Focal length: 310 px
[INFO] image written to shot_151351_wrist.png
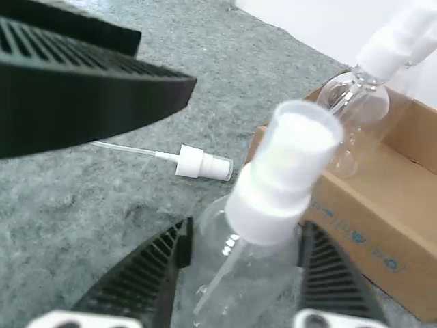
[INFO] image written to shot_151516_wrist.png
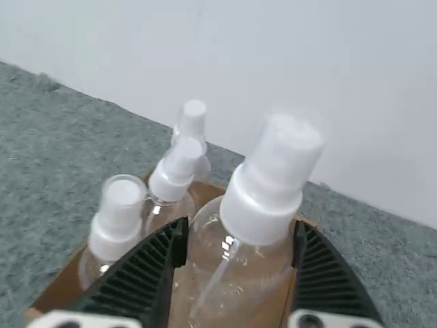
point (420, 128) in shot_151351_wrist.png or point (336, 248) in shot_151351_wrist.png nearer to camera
point (336, 248) in shot_151351_wrist.png
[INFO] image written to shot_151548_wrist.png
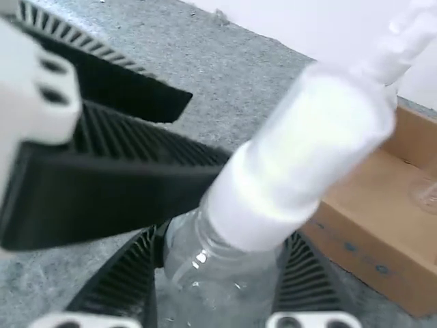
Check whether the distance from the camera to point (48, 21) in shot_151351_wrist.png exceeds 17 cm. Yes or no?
No.
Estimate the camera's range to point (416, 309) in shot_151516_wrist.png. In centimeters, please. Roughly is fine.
28
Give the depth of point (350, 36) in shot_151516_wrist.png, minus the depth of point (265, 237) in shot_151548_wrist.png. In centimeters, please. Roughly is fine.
21
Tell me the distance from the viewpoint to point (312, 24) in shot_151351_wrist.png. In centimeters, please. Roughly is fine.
44
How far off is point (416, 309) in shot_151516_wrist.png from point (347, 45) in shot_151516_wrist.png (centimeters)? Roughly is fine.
25
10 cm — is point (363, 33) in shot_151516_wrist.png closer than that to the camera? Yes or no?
No.
